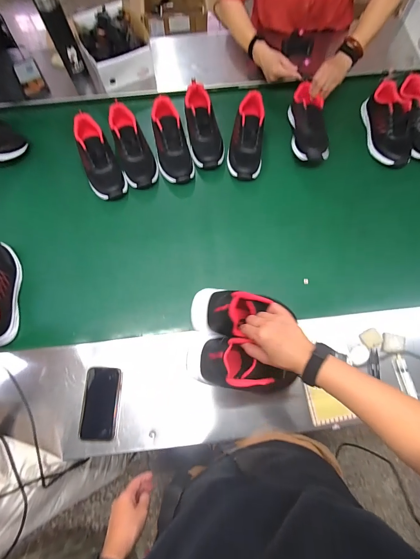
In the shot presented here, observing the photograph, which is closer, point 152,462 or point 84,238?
point 84,238

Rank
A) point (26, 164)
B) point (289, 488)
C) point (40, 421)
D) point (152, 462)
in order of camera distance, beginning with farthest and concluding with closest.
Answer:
point (152, 462), point (26, 164), point (40, 421), point (289, 488)

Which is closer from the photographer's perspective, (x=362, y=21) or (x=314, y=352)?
(x=314, y=352)

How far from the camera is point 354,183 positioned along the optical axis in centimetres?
79.9

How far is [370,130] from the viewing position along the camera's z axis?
0.87 metres

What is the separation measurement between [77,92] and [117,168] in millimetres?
410

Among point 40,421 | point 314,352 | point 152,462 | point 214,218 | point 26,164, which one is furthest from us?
point 152,462

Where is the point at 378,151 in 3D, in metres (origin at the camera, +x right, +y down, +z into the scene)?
(0.493, -0.374, 0.834)

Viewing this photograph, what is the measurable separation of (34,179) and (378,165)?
3.402 feet

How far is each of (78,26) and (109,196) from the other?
0.60 metres

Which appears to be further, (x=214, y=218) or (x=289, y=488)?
(x=214, y=218)

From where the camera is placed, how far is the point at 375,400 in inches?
14.32

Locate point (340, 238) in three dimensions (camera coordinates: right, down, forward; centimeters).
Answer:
(34.5, -11.0, 75.6)

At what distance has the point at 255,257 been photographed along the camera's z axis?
2.497 feet

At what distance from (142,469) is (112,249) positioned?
40.00 inches

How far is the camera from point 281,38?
95.4 cm

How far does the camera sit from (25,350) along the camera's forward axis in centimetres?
69.1

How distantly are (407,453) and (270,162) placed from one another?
29.53 inches

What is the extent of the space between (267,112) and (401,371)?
841 millimetres

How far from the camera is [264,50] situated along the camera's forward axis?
849mm

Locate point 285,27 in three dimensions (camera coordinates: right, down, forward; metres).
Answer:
(0.255, -0.853, 0.967)

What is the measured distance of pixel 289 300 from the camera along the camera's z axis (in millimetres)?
762

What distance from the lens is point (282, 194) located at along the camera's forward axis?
31.04 inches
